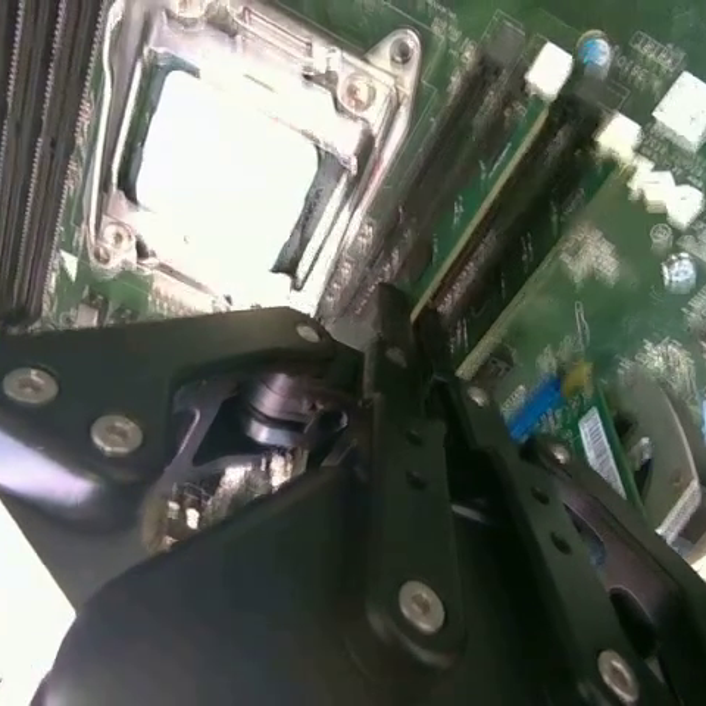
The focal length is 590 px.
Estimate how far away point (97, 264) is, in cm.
18.5
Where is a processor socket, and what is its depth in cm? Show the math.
Location: (264, 131)
Edges: (126, 119), (381, 183)
Size in pixels = sqrt((381 - 126)^2 + (183 - 119)^2) = 263 px
True size: about 7.0 cm
Distance = focal length * true size / size in pixels = 590 * 7.0 / 263 = 15.7 cm
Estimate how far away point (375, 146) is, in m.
0.150
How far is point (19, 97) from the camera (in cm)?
15.8
